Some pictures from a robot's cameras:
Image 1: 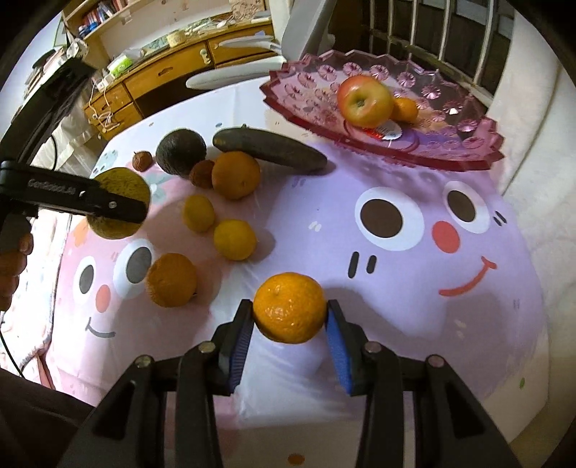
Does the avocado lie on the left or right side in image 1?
left
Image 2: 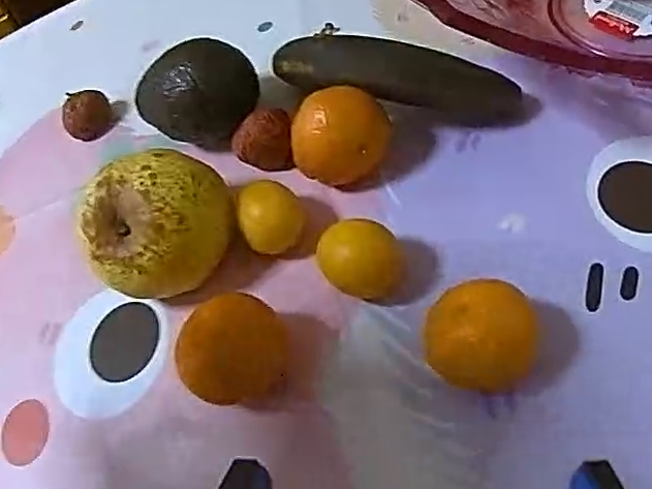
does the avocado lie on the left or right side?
left
